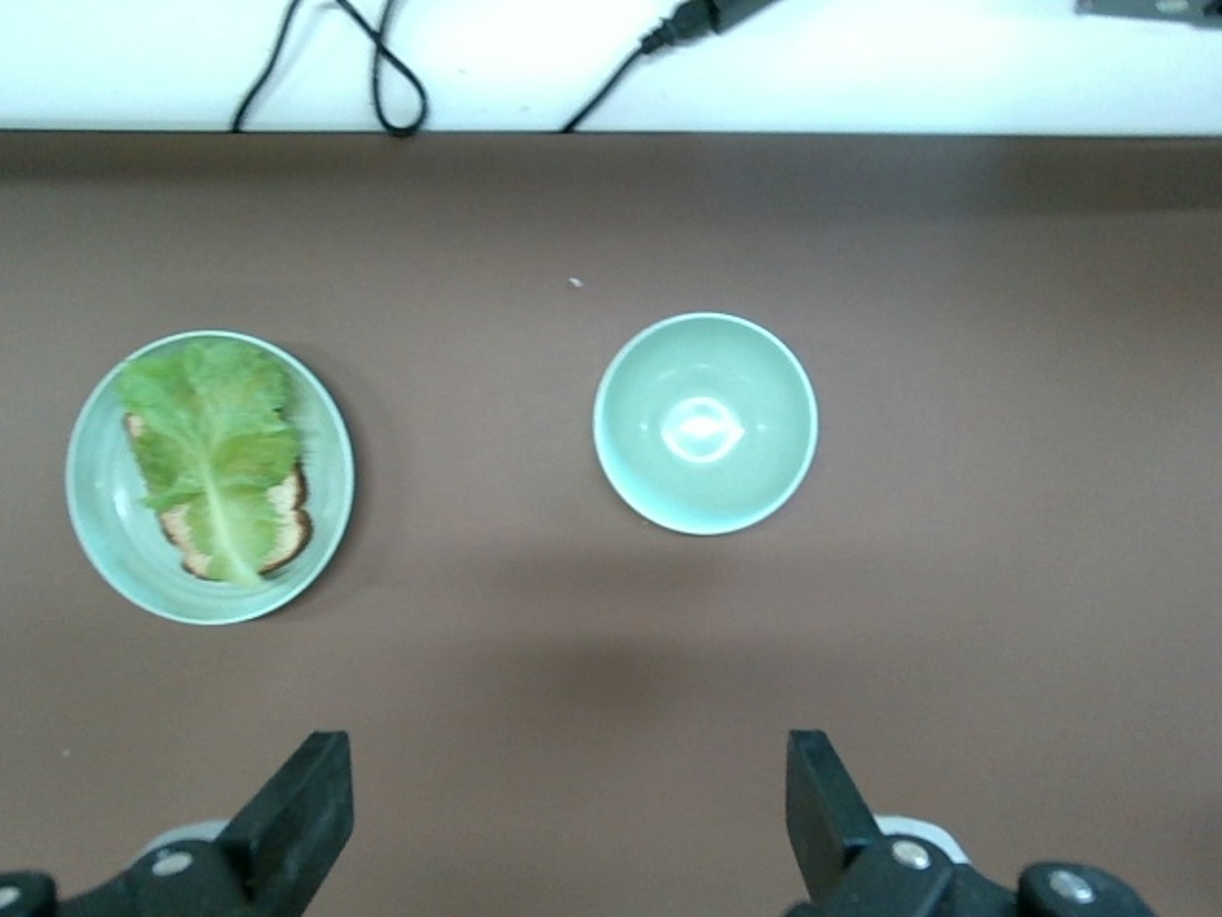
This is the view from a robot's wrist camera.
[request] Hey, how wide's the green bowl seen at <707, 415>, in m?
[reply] 0.135 m.
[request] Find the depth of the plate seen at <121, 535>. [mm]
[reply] 508 mm.
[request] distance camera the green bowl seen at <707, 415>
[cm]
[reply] 49.0 cm.
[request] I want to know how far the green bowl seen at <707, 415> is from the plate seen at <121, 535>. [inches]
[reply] 16.2 in.
